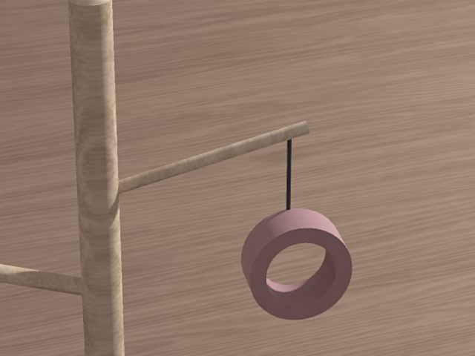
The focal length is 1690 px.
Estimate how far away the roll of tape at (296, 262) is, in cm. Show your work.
Physical size ~ 5.0 cm
Edges: (275, 213), (318, 314)
Size in pixels = sqrt((318 - 275)**2 + (314 - 213)**2) = 110 px
Distance = focal length * physical size / size in pixels = 1690 * 5.0 / 110 = 76.8 cm
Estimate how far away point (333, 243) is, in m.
0.750
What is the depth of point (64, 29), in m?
1.651
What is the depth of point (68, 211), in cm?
131.0
